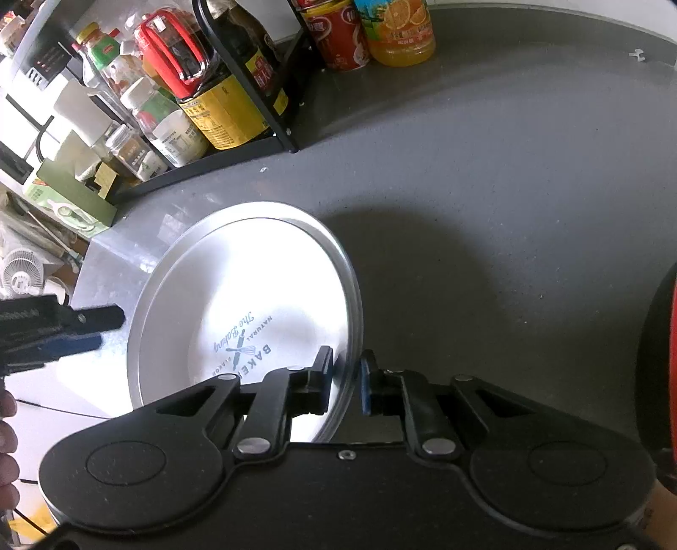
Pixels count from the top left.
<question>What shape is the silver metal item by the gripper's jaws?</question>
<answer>Round</answer>
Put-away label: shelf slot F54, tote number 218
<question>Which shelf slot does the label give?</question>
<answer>F54</answer>
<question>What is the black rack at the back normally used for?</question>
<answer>It is used to store and organise things like bottles and jars.</answer>
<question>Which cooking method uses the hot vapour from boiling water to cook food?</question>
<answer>Steaming</answer>
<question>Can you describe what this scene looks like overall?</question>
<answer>A black gripper reaches over a grey surface and its jaws are at the rim of a shiny round metal pan. Behind it is a black rack crowded with bottles and jars, with a red can and a bottle of orange drink beside it. Another dark gripper and some fingertips show at the left edge.</answer>
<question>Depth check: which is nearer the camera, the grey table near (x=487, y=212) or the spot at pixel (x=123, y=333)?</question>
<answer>The grey table near (x=487, y=212)</answer>
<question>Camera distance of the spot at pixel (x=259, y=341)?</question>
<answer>19.4 centimeters</answer>
